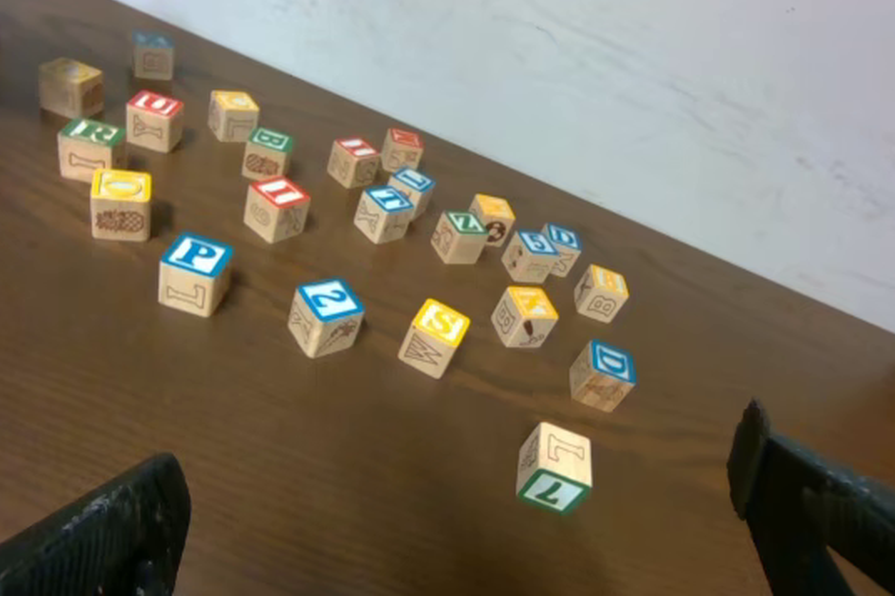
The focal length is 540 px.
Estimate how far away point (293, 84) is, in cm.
57.7
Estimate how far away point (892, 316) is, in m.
0.634
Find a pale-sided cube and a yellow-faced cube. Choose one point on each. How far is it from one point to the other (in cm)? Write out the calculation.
Pale-sided cube: pixel (324, 309), depth ≈ 29.5 cm
Yellow-faced cube: pixel (439, 326), depth ≈ 31.9 cm
Difference in the image plane ≈ 6.3 cm
Depth difference = 31.9 - 29.5 = 2.4 cm
Straight-line distance = √(difference in the image plane² + depth difference²) = √(6.3² + 2.4²) = 6.7 cm
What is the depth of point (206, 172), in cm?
40.5
